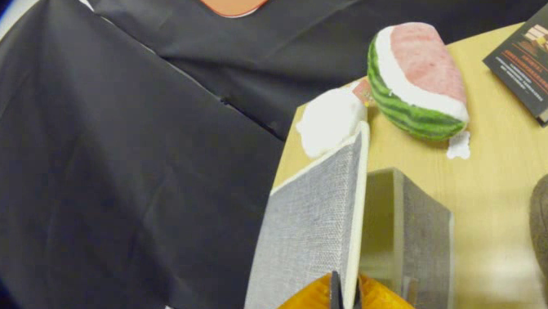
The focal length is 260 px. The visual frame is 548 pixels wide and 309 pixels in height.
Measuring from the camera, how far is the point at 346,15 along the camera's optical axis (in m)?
0.587

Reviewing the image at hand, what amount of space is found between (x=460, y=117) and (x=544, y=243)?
0.730ft

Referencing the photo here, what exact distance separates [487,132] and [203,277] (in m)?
1.069

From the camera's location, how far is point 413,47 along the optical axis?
0.357m

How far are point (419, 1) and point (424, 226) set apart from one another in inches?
23.64

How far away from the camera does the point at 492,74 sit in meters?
0.333

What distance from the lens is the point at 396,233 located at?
0.179 metres

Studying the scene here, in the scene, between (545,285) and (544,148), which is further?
(544,148)

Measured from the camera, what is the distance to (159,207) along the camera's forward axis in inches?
34.56

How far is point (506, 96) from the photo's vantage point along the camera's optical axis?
0.294 meters

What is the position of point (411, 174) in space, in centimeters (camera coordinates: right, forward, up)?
(22.0, 38.4, -3.8)

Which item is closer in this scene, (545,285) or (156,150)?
(545,285)

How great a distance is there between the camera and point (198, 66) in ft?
3.002

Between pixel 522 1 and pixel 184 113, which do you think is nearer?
pixel 522 1

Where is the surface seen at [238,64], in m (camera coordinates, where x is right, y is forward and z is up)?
(-0.140, 0.863, 0.350)

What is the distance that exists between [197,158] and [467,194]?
34.48 inches

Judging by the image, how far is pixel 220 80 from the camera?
95.6 cm
